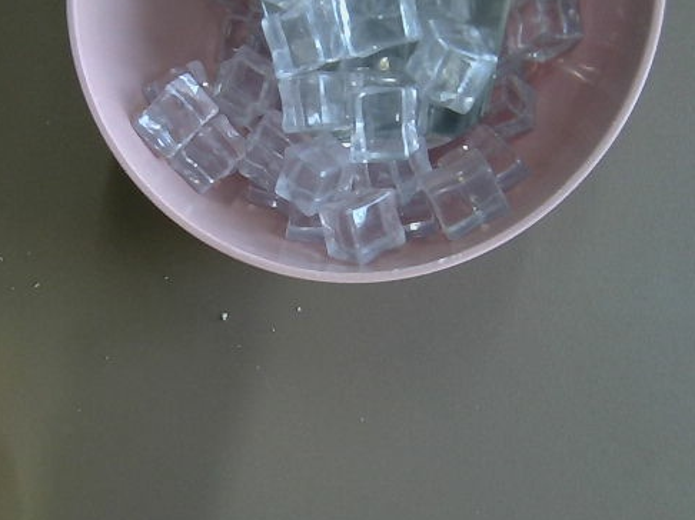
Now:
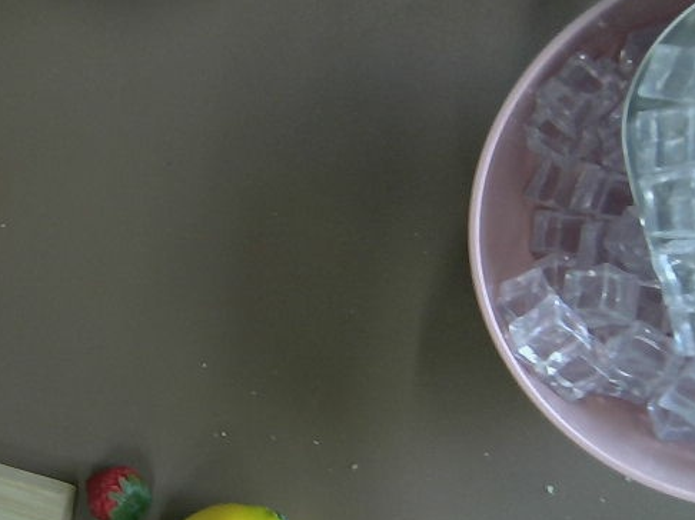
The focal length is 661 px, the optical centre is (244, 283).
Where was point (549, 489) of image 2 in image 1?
[224, 316]
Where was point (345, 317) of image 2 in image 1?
[40, 128]
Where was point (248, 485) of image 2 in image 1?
out of view
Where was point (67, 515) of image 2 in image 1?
out of view
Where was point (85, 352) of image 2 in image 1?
out of view
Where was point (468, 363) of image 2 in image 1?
hidden
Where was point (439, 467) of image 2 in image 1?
[120, 290]
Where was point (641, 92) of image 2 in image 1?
out of view
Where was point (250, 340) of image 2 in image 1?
out of view
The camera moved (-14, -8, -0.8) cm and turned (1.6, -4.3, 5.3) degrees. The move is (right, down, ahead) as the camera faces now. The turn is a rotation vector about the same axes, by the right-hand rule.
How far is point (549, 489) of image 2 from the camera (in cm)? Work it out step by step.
Same point in image 1: (224, 316)
Lens distortion: small
Corrected for the turn = (224, 316) rotated by (-1.6, 4.3, -5.3) degrees = (278, 334)
Shift in x = 278 − 549 = -271 px
Pixels from centre = 278 − 244 = 34 px
Depth = (focal length × move right − pixels from centre × move ahead) ÷ shift = (661 × (-14) − 34 × (-0.8)) ÷ (-271) = (-9254 − (-27.2)) ÷ (-271) = -9226.8 ÷ (-271) = 34.0 cm
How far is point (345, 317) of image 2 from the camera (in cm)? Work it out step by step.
Same point in image 1: (40, 128)
Lens distortion: small
Corrected for the turn = (40, 128) rotated by (-1.6, 4.3, -5.3) degrees = (82, 167)
Shift in x = 82 − 345 = -263 px
Pixels from centre = 82 − 244 = -162 px
Depth = (focal length × move right − pixels from centre × move ahead) ÷ shift = (661 × (-14) − (-162) × (-0.8)) ÷ (-263) = (-9254 − 129.6) ÷ (-263) = -9383.6 ÷ (-263) = 35.7 cm
